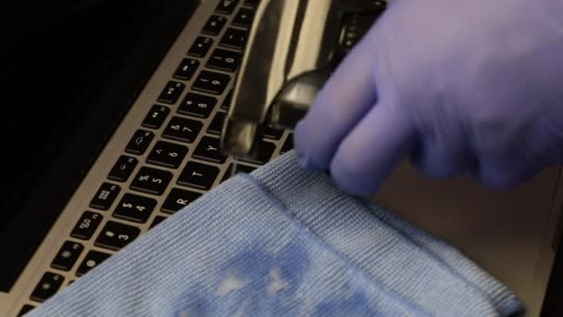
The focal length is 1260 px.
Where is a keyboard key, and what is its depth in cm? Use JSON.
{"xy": [116, 235], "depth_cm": 53.8}
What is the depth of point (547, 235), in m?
0.533
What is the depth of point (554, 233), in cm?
53.3
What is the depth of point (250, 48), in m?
0.500
